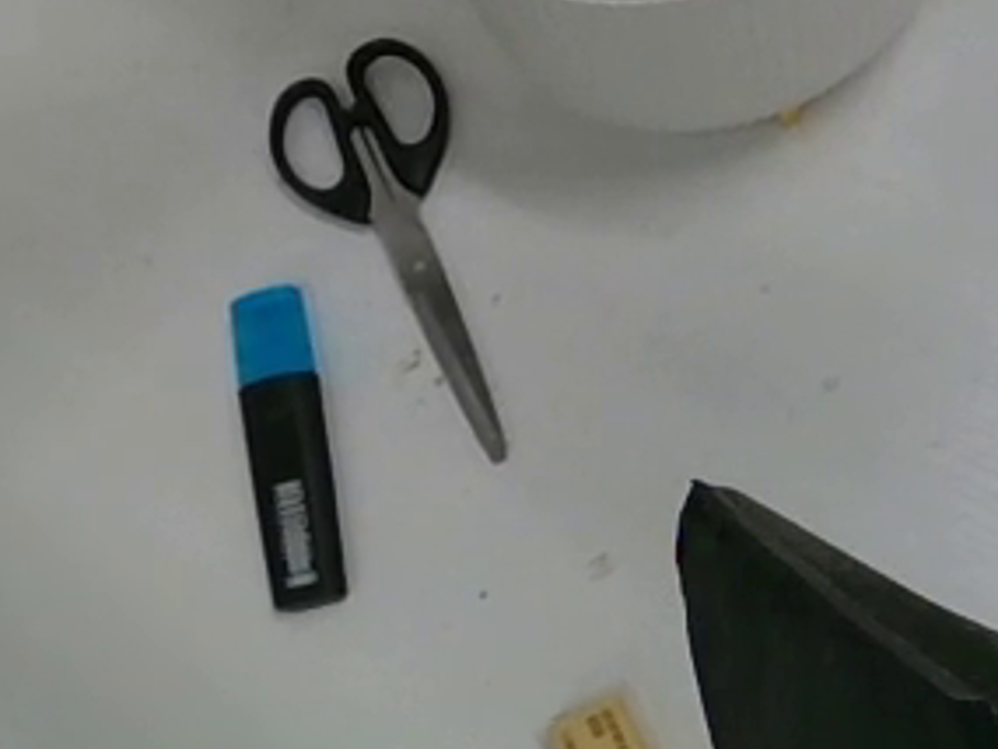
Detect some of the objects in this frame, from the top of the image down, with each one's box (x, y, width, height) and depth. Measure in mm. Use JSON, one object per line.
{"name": "black scissors", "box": [270, 38, 238, 424], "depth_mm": 466}
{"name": "black highlighter with blue cap", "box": [231, 287, 116, 325], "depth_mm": 437}

